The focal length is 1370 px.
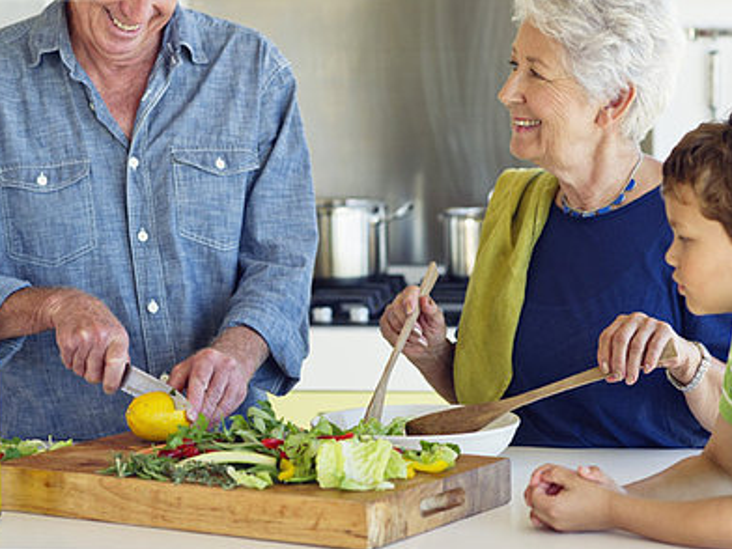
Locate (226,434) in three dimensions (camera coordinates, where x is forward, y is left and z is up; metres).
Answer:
(1.46, 0.15, -0.17)

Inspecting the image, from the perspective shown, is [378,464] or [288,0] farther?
[288,0]

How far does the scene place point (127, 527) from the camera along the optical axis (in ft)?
4.40

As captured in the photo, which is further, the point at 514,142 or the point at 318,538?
the point at 514,142

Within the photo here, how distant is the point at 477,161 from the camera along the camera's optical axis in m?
3.63

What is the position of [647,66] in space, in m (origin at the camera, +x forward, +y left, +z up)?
(1.91, -0.40, 0.29)

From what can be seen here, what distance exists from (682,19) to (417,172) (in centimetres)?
79

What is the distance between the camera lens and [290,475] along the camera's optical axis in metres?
1.33

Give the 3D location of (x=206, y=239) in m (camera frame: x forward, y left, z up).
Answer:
(1.96, 0.23, 0.05)

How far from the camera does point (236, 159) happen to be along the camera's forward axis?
1.97 metres

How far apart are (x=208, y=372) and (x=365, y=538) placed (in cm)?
52

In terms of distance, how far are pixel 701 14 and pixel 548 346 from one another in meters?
1.67

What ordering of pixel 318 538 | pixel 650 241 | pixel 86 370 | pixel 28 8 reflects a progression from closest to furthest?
pixel 318 538 < pixel 86 370 < pixel 650 241 < pixel 28 8

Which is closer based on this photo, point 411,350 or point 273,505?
point 273,505

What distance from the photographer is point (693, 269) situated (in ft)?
4.25

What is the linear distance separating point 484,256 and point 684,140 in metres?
0.73

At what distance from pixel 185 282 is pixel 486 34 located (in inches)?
74.1

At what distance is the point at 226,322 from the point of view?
6.11 feet

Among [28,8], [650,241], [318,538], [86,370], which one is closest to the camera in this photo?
[318,538]

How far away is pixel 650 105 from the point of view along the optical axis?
1942 mm

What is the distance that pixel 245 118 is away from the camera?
6.49 ft

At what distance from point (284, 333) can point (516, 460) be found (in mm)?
395

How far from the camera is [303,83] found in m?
3.68
